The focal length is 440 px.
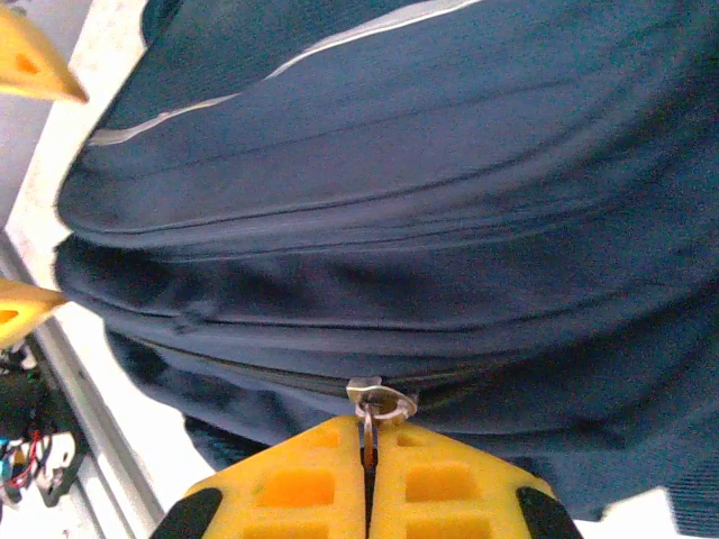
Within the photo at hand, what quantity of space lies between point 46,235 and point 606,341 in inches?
21.70

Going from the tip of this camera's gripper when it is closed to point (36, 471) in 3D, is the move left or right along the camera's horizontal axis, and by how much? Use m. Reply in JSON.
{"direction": "left", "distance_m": 0.293}

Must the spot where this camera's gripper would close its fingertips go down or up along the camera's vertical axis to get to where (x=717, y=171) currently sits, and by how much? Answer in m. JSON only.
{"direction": "up", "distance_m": 0.062}

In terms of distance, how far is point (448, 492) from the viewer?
0.236 feet

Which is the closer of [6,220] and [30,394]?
[30,394]

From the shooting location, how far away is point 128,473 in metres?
0.330

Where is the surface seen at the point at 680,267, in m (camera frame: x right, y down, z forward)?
(0.081, -0.002, 0.111)

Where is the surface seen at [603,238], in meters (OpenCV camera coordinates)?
(0.063, -0.009, 0.113)

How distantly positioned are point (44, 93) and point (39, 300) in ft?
0.232

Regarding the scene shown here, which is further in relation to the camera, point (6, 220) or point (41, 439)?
point (6, 220)

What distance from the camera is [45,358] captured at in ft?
1.411

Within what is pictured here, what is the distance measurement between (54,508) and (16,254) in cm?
30.5

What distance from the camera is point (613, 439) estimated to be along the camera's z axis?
11.8cm

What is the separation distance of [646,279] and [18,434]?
0.505 meters

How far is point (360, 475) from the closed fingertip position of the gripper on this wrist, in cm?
2.7

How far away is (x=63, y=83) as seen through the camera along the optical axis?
14.7cm

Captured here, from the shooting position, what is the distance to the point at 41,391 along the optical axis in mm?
409

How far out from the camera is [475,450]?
75mm

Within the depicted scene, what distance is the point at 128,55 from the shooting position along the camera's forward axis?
435mm

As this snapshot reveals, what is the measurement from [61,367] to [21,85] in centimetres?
35.3

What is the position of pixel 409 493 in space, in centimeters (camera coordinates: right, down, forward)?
(0.8, 3.4, 6.9)

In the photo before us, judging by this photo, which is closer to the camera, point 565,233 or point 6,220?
point 565,233

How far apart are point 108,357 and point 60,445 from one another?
0.094 metres

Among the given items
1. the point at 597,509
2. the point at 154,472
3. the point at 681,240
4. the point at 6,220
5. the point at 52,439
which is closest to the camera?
the point at 681,240

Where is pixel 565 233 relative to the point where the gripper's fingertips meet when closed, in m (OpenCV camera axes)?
(0.053, -0.046, 0.021)

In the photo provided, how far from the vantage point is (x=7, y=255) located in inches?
21.27

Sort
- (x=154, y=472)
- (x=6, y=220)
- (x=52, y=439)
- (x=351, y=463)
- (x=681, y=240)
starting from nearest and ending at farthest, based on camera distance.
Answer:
(x=351, y=463) → (x=681, y=240) → (x=154, y=472) → (x=52, y=439) → (x=6, y=220)
